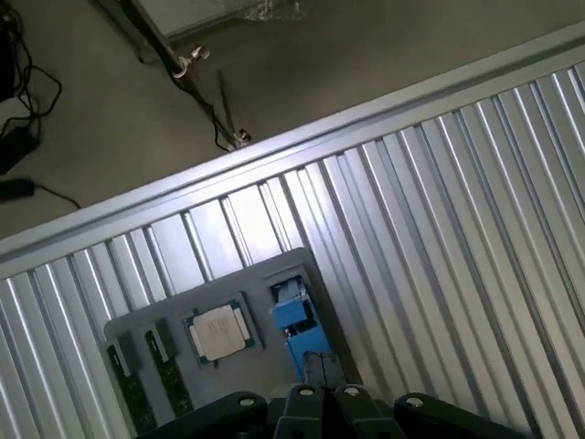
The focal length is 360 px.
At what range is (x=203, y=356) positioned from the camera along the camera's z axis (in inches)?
12.69

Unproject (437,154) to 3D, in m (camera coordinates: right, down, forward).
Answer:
(0.140, -0.067, 0.346)

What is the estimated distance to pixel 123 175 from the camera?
1199 millimetres

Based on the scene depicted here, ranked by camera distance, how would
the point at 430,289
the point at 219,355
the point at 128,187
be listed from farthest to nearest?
the point at 128,187
the point at 430,289
the point at 219,355

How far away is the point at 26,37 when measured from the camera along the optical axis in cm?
122.5

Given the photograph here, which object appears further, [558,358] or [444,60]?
[444,60]

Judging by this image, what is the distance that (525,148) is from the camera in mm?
345

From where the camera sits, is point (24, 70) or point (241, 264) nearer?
point (241, 264)

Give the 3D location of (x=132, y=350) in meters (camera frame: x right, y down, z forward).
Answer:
(-0.144, 0.115, 0.322)

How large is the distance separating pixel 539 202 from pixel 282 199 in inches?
9.74

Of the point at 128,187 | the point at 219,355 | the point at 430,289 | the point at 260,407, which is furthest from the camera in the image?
the point at 128,187

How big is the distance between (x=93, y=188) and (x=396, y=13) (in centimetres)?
118.8

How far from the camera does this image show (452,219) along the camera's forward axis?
346mm

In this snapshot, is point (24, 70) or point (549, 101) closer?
point (549, 101)

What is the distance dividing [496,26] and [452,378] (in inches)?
51.84

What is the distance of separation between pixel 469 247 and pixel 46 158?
1.34m

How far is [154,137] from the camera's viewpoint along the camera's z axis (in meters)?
1.20

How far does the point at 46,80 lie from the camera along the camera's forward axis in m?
1.22

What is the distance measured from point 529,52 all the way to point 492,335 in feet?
0.90

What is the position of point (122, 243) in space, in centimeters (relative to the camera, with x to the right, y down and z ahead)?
(-16.3, 1.9, 34.3)

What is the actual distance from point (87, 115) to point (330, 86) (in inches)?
32.62

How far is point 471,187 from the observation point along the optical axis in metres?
0.34

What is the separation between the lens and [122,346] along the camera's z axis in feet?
1.03
